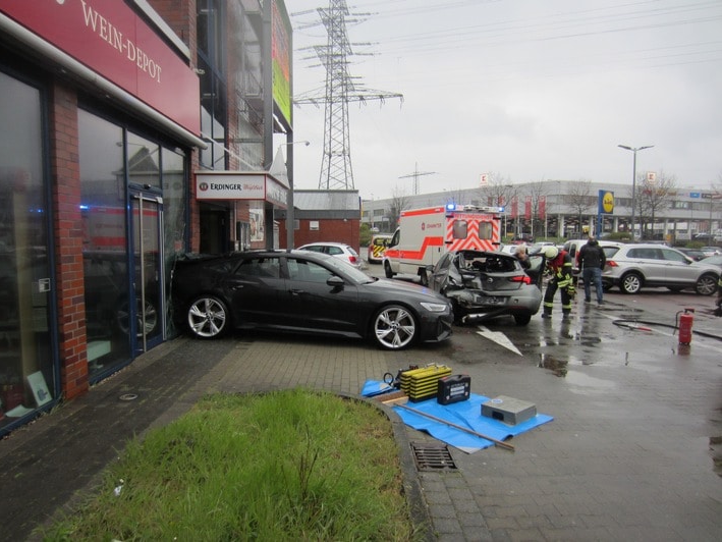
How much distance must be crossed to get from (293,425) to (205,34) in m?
9.60

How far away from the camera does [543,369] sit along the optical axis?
6.60m

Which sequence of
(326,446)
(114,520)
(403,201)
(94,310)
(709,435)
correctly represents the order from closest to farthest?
(114,520) → (326,446) → (709,435) → (94,310) → (403,201)

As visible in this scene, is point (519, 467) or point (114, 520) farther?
point (519, 467)

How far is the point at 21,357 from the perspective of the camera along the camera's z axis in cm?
418

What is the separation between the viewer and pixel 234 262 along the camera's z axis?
7.88 meters

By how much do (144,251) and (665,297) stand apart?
52.6 ft

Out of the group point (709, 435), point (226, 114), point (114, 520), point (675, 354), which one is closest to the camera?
point (114, 520)

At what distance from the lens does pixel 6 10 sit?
344cm

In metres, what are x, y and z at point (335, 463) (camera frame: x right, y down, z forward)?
(-0.17, 1.30, 3.29)

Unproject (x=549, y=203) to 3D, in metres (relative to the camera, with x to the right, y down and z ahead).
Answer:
(25.88, -9.30, 66.96)

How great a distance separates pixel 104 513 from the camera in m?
2.73

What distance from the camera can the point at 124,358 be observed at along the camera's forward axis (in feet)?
20.0

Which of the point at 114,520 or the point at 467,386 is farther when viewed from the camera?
the point at 467,386

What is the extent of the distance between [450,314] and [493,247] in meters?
9.36

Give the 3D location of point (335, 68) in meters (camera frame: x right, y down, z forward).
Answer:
(-1.86, -14.80, 35.69)

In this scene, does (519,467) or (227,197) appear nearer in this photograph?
(519,467)

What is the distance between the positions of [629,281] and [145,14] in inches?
635

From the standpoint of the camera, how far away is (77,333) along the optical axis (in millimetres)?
4814

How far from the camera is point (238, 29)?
1311 cm

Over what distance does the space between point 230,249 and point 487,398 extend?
858 cm

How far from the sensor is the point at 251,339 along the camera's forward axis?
788 cm

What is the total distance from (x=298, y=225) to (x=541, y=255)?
23.0 m
